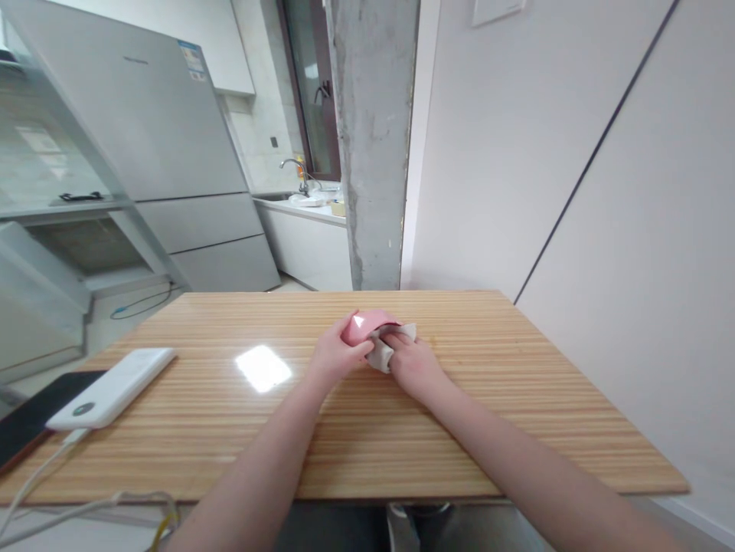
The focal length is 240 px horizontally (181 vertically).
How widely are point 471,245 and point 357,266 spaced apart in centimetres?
45.6

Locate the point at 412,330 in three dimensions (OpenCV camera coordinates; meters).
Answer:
(0.077, 0.119, 0.393)

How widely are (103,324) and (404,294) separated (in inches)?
92.00

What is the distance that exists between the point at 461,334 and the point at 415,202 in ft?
1.65

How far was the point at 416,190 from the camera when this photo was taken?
67.3cm

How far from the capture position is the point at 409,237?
0.78 m

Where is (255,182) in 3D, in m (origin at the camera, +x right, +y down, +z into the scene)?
(-1.095, -1.206, 2.342)

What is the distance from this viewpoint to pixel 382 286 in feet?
3.07

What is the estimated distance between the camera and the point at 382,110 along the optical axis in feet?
1.86

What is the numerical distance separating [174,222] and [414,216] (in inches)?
52.00

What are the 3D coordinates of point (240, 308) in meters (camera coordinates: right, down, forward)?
(-0.314, 0.105, 0.601)

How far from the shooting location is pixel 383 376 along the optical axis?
14.88 inches

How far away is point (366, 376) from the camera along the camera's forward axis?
0.38 metres

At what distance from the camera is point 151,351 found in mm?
438

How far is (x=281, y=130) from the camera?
6.118 ft

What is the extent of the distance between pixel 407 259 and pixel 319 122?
67.25 inches

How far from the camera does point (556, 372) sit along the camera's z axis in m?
0.39
